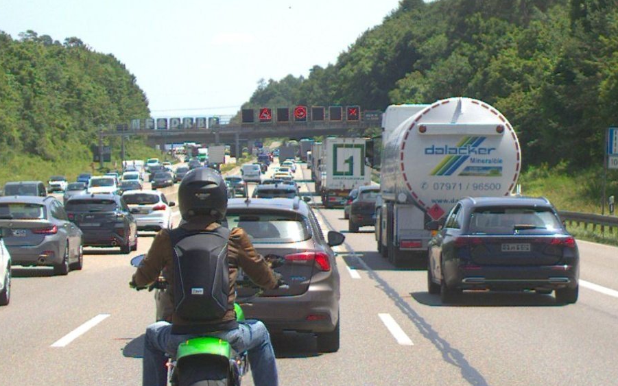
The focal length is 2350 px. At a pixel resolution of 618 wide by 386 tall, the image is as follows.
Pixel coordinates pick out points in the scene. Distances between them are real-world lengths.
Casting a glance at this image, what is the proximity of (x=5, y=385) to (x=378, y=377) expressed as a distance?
10.2 ft

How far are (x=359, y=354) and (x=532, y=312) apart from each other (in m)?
7.87

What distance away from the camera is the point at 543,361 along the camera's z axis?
825 inches

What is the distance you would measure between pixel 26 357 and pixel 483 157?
25.0 m

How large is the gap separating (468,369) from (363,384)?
1.75 meters

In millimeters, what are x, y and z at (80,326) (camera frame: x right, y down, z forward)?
(-2539, 1478, 26112)

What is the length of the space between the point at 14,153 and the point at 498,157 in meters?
15.4

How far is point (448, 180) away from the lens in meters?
45.8

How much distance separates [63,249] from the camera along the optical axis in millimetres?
41541

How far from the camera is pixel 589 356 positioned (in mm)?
21871

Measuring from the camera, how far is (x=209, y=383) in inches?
470

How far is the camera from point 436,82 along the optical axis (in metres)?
45.8

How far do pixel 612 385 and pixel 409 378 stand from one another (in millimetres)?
1736

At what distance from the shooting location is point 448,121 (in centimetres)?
4569

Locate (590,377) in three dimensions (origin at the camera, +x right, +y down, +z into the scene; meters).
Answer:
(2.35, 1.53, 19.56)

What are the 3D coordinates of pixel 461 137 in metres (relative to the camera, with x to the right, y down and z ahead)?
(2.97, -1.07, 45.67)

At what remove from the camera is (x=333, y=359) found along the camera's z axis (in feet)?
70.5

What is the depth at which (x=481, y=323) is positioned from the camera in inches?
1053
